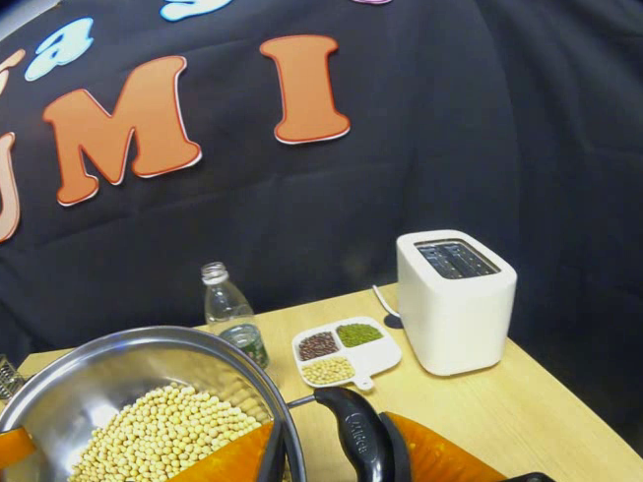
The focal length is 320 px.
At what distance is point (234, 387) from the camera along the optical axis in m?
0.18

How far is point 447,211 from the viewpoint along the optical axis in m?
0.71

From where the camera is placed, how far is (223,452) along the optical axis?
3.50 inches

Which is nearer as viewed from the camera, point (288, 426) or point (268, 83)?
point (288, 426)

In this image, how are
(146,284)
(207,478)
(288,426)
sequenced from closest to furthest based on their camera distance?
(207,478) → (288,426) → (146,284)

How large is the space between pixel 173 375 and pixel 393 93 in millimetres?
687

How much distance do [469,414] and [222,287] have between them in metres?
0.34

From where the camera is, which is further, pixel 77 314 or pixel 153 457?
pixel 77 314

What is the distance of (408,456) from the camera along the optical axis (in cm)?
8.3

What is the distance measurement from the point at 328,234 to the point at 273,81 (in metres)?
0.39

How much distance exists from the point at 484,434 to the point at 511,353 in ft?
0.56

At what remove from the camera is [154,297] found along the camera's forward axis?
626 millimetres

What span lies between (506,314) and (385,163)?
0.44 metres

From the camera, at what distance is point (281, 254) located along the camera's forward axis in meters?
0.67

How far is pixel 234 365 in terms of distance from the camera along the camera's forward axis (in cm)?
17.2

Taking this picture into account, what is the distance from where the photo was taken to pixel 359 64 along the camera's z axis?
577 millimetres

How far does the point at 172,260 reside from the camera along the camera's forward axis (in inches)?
24.33

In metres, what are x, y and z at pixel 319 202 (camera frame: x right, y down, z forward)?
(-0.004, -0.093, 0.655)

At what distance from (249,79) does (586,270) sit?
92.5 centimetres

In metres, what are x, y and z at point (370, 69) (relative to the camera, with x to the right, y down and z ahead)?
(0.103, -0.429, 0.584)

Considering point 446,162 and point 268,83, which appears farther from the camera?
point 446,162

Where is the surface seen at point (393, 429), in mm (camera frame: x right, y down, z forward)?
(30, 88, 107)

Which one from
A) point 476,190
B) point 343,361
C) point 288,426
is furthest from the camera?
point 476,190
